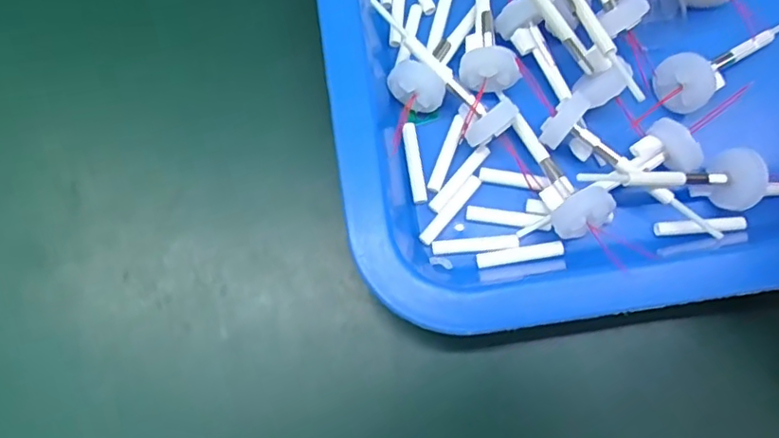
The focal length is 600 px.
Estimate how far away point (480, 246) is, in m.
0.210
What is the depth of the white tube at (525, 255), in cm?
21.1
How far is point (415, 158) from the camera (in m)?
0.218
